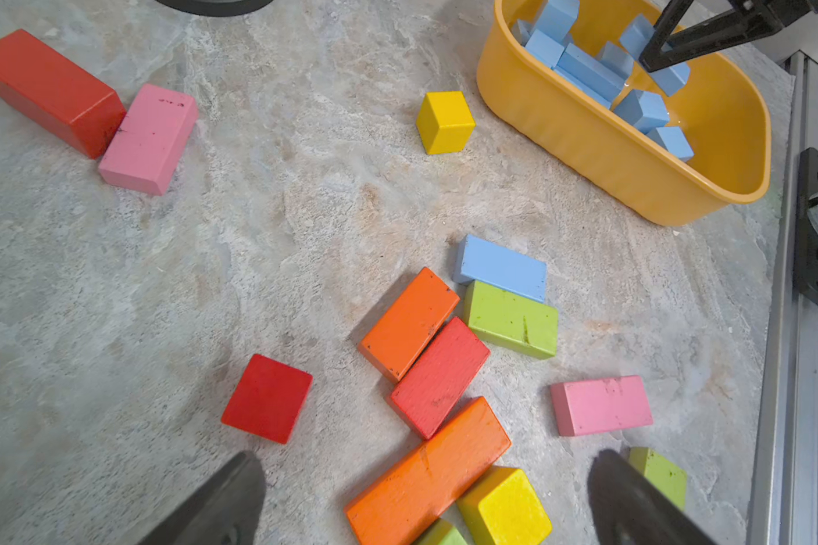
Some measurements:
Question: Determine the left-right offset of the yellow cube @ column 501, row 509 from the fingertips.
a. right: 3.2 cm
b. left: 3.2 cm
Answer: a.

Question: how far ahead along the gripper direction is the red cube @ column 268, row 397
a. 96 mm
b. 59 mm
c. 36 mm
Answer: b.

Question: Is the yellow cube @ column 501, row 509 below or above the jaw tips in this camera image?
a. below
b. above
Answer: a.

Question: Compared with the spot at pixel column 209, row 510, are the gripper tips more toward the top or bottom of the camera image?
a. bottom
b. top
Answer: b.

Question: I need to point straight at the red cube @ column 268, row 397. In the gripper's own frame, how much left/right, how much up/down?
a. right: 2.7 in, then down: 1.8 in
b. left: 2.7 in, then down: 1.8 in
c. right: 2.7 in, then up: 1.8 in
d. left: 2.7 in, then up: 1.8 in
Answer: b.

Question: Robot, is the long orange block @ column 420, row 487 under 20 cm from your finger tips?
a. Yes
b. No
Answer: a.

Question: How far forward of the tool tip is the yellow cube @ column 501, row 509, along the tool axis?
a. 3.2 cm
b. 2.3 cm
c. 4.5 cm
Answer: c.

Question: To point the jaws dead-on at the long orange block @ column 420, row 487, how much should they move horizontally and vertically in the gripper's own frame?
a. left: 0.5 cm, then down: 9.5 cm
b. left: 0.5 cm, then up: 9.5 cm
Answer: a.

